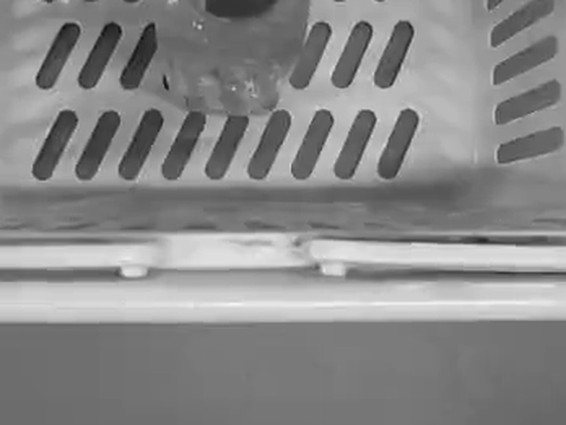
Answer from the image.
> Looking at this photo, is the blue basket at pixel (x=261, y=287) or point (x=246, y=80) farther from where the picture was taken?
point (x=246, y=80)
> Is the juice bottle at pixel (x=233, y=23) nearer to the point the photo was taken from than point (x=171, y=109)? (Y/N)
Y.
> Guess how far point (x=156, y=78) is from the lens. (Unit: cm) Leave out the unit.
31.8
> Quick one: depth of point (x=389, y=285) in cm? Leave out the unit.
14.3
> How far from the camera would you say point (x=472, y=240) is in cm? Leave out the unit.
15.5
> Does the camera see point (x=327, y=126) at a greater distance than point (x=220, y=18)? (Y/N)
Y.
